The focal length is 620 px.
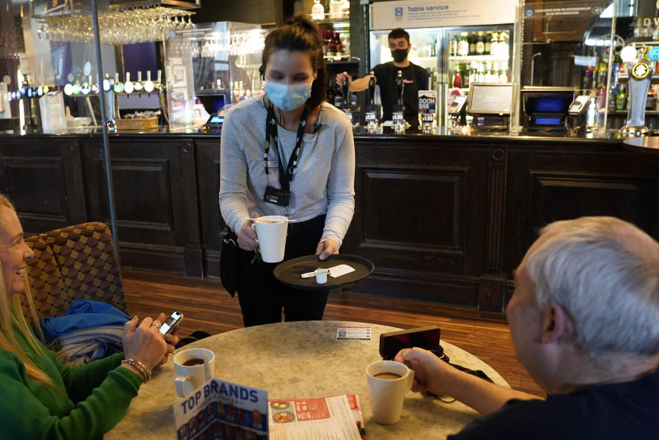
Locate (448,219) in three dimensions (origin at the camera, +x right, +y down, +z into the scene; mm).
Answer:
(772, -1, 4028)

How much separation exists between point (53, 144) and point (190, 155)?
1309 mm

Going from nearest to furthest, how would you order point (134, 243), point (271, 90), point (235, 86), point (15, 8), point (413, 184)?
point (271, 90) < point (15, 8) < point (413, 184) < point (134, 243) < point (235, 86)

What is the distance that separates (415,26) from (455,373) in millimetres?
6049

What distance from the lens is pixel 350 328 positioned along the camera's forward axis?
5.56ft

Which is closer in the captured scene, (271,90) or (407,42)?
(271,90)

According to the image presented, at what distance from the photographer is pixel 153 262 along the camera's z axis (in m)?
5.03

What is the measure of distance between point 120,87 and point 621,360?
6.23 m

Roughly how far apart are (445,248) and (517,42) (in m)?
2.59

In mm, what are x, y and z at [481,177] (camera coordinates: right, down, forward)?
(945, -260, 3875)

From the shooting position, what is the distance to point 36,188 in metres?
5.29

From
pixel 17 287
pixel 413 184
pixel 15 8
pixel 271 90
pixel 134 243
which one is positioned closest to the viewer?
pixel 17 287

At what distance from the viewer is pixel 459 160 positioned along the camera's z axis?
3915mm

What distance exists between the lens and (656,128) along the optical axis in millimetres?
6388

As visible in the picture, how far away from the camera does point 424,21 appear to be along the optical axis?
6.75 metres

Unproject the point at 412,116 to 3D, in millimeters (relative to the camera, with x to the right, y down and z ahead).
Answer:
(721, -903, 5458)

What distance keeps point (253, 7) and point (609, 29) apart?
13.4 feet

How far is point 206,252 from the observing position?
4.80 meters

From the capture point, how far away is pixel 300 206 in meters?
2.14

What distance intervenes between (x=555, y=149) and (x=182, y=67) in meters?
4.20

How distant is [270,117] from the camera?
2117mm

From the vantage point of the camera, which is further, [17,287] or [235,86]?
[235,86]

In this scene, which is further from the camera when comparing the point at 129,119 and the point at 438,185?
the point at 129,119
